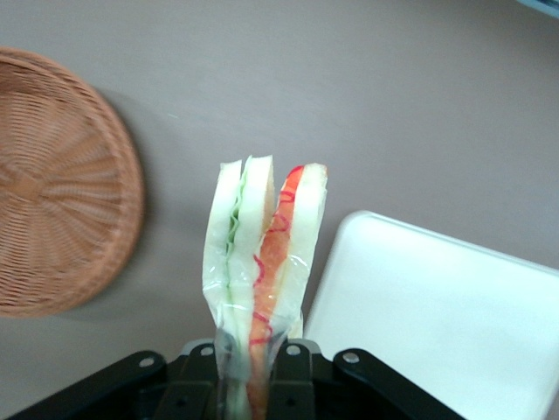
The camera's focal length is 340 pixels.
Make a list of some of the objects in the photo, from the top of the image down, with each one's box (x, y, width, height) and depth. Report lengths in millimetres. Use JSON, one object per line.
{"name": "brown wicker basket", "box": [0, 47, 143, 270], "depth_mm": 403}
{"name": "white plastic tray", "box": [305, 212, 254, 208], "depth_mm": 471}

